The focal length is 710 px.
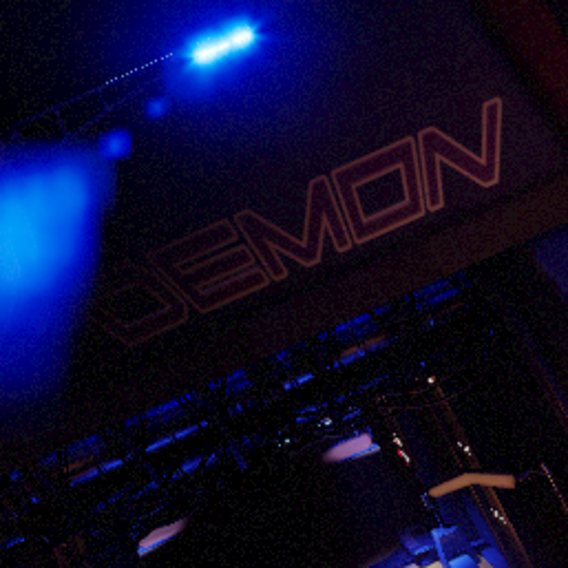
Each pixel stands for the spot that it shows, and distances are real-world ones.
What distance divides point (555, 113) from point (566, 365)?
12.7 ft

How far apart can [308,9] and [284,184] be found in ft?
8.57

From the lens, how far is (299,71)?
971cm

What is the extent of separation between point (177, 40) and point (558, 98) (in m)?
4.98

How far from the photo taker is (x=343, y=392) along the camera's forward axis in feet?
42.4

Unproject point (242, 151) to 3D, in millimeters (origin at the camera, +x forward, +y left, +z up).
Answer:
(9543, 582, 1823)

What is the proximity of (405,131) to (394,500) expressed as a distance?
2707 cm

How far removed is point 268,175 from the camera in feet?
31.3

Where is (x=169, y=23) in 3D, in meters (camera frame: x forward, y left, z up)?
(9.69, 1.64, 3.79)

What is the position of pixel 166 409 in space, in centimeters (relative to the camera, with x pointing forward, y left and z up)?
(1307, 215, -210)

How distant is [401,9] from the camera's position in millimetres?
9890

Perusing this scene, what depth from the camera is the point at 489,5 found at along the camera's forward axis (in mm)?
9620

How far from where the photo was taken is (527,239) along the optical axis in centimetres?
956

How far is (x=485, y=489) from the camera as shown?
67.5ft

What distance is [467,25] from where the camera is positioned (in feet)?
32.5

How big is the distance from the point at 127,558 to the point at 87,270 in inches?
1274

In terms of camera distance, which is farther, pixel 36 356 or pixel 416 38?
pixel 416 38

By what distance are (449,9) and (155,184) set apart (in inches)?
188

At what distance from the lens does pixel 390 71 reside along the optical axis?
9.78 m

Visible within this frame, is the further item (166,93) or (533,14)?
(166,93)
